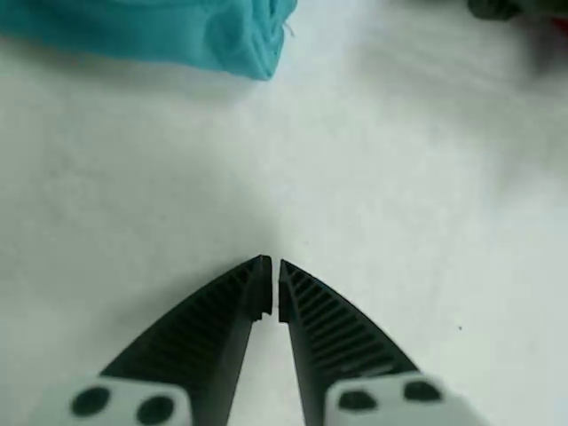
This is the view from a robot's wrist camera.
**Question:** Quick one: depth of pixel (407, 157)? Answer in inches.
**Answer:** It's roughly 5.2 inches from the lens.

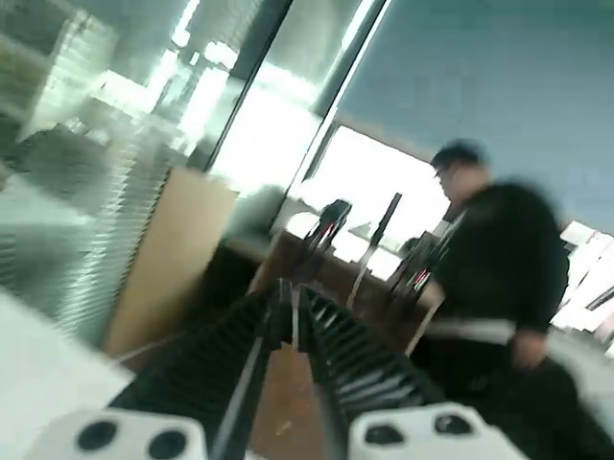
**Question:** Quick one: depth of pixel (304, 84)? Answer in inches.
**Answer:** It's roughly 87.0 inches from the lens.

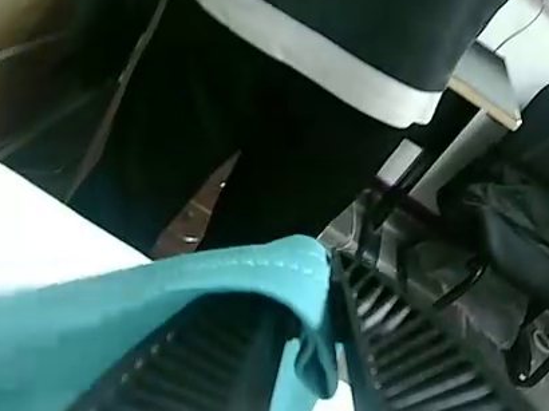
**Question:** Quick one: depth of pixel (414, 232)? Answer in inches.
**Answer:** It's roughly 81.7 inches from the lens.

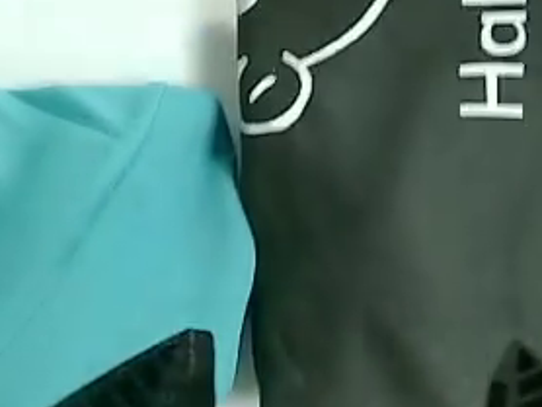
**Question:** Quick one: depth of pixel (400, 90)? Answer in inches.
**Answer:** It's roughly 10.1 inches from the lens.

